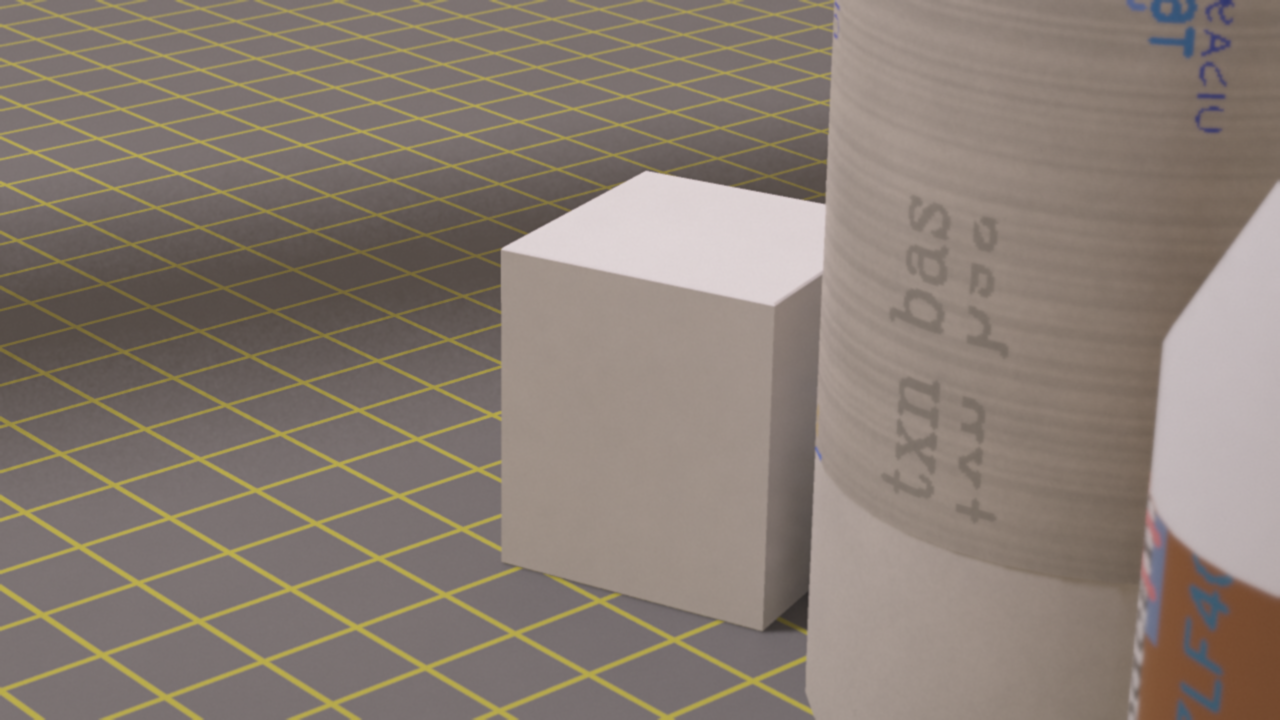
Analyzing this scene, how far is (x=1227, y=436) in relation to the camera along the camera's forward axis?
0.26 meters

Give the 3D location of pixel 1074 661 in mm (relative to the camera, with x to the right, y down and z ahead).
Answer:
(58, 40, 373)

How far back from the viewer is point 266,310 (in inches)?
22.40

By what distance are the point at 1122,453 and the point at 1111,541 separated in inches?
0.50

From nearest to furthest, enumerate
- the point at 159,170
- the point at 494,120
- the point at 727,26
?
the point at 159,170
the point at 494,120
the point at 727,26

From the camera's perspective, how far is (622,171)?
2.161 ft

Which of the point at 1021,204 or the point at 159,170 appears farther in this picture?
the point at 159,170

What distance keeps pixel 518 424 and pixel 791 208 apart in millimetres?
58

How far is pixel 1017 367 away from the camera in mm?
362

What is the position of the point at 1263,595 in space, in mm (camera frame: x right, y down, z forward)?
(58, 22, 261)

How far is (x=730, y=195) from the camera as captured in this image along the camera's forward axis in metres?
0.47

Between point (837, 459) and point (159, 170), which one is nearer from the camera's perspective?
point (837, 459)

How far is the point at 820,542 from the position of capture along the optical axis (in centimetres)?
40.5

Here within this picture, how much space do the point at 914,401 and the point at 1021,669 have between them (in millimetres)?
39

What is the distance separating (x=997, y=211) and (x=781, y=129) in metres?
0.34

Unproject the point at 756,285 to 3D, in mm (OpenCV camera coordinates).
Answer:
(18, -11, 427)

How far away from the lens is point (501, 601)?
448 mm

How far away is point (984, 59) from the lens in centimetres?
35.1

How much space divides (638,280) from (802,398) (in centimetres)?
3.2

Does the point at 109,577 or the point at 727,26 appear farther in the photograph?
the point at 727,26

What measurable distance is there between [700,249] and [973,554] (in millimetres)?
88

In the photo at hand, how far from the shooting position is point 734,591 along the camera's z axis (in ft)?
1.44

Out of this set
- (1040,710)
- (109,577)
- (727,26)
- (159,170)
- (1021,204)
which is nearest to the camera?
(1021,204)
